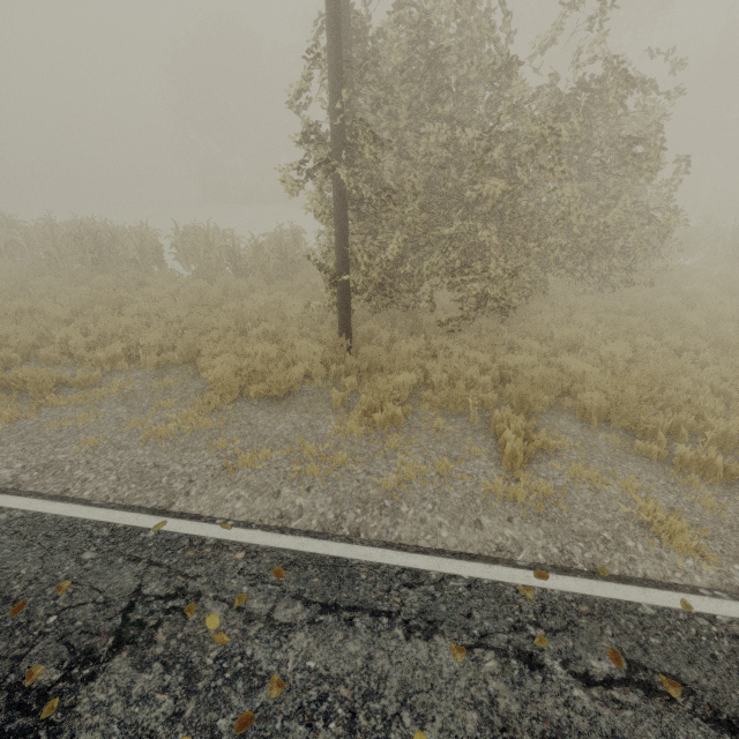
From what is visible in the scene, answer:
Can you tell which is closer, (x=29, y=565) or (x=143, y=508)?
(x=29, y=565)

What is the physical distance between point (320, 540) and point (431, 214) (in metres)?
6.83

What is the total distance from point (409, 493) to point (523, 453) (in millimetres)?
1707

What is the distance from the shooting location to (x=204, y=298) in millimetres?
10656

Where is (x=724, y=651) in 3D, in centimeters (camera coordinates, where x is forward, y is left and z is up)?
(304, -293, -233)

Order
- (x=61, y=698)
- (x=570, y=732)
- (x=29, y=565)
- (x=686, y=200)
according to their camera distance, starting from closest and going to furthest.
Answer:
(x=570, y=732) < (x=61, y=698) < (x=29, y=565) < (x=686, y=200)

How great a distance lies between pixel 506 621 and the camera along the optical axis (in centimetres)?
325

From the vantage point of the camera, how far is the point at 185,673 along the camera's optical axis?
9.55ft

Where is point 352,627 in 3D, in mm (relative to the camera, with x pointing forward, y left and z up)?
(3211, 145, -2243)

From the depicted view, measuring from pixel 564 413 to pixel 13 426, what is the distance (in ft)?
29.6

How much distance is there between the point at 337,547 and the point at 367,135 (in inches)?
251

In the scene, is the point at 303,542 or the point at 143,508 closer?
the point at 303,542

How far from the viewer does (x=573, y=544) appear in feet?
13.4

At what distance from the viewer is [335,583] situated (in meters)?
3.57

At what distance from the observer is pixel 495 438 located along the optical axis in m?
5.68

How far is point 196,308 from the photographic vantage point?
34.2 feet

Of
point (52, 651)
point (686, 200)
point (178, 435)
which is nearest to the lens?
point (52, 651)

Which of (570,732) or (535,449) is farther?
(535,449)

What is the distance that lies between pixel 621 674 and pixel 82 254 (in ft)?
57.2

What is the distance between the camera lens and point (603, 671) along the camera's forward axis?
9.58ft

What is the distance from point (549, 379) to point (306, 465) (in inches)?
175
